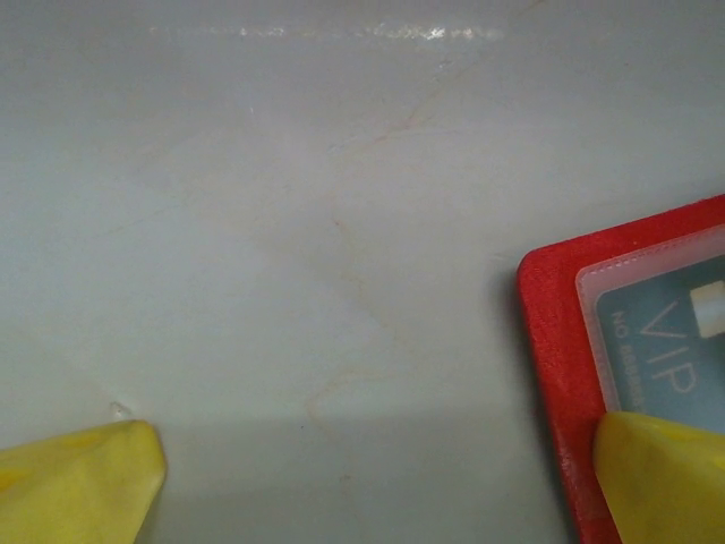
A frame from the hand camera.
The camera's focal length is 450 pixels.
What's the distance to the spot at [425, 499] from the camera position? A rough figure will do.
The camera is 10 cm from the spot at [425, 499].
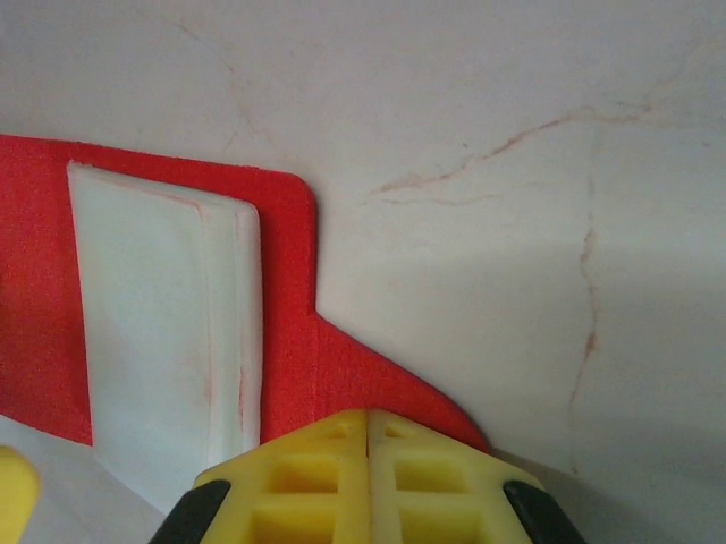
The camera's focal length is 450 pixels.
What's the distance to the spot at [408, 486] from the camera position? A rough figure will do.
The camera is 7 cm from the spot at [408, 486].
